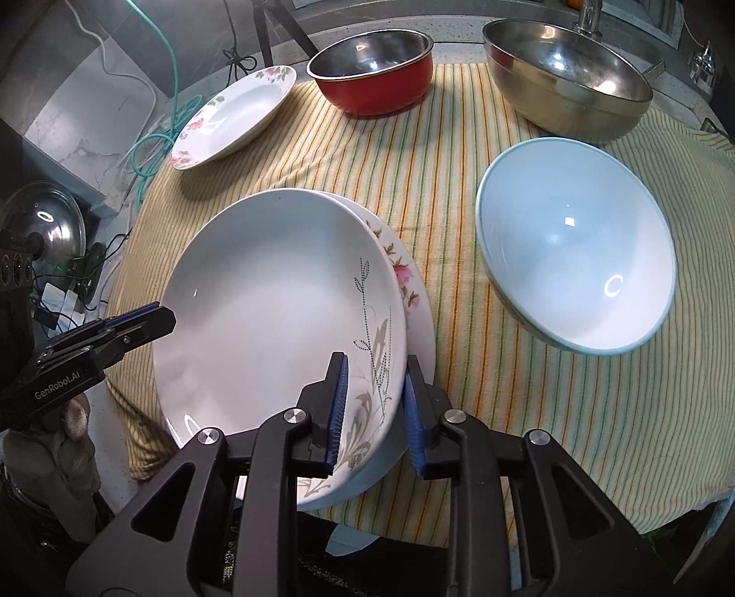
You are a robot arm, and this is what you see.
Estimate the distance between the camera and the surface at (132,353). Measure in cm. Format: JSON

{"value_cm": 22.4}

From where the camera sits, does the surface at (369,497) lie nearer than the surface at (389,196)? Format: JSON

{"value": true}

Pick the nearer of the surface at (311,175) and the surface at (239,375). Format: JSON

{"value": "surface at (239,375)"}

